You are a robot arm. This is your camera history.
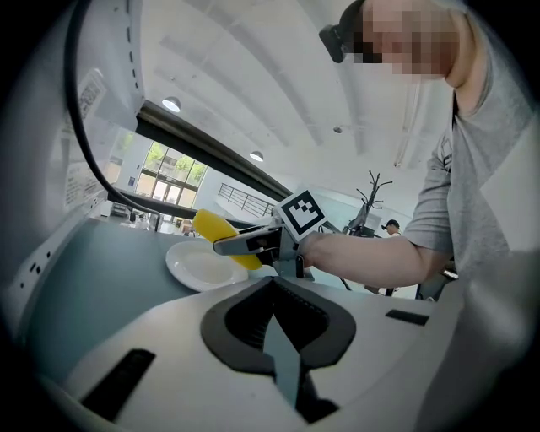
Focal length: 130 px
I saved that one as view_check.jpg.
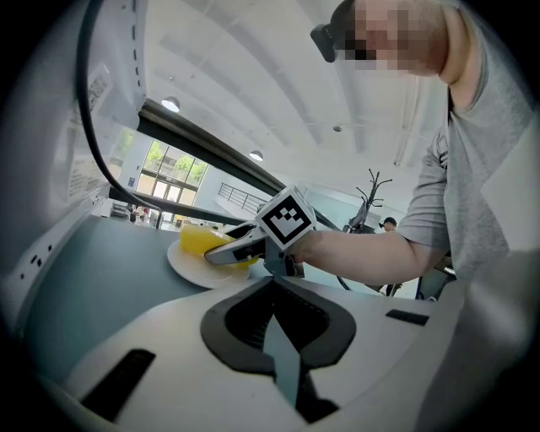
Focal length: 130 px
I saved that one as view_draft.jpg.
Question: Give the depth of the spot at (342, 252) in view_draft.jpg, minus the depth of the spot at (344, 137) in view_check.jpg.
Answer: -9.7 feet

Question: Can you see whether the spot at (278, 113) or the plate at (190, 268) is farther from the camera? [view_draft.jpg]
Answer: the spot at (278, 113)

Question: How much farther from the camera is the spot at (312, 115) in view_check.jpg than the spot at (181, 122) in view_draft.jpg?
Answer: 8.9 feet

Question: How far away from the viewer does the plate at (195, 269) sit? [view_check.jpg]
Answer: 0.6 feet

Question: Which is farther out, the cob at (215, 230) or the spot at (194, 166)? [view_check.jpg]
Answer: the spot at (194, 166)

